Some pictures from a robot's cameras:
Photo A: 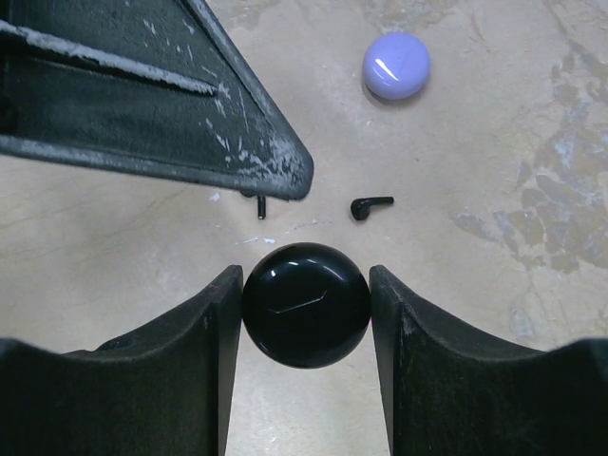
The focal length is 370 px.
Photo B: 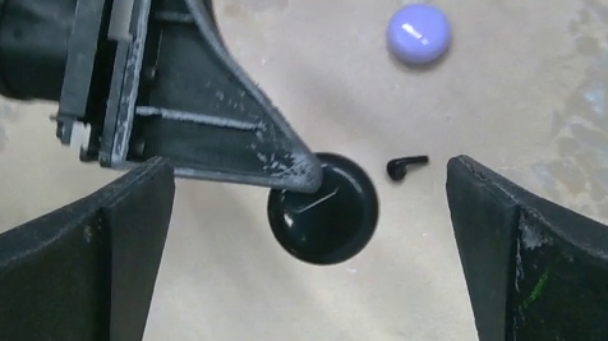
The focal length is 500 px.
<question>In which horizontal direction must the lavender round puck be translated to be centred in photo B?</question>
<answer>left</answer>
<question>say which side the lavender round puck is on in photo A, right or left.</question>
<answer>right</answer>
